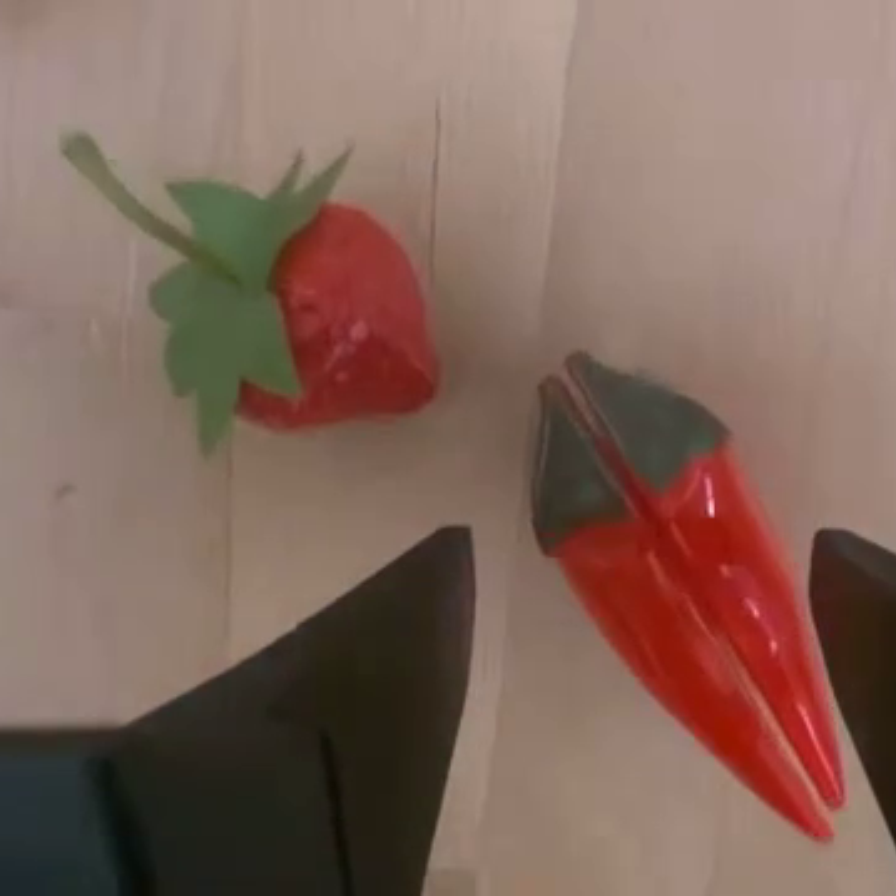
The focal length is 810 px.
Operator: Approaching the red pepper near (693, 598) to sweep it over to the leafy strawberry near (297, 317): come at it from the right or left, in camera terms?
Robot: right
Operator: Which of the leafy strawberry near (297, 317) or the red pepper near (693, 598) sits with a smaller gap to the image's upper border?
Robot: the leafy strawberry
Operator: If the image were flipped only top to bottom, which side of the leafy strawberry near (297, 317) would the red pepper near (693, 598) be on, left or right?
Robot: right
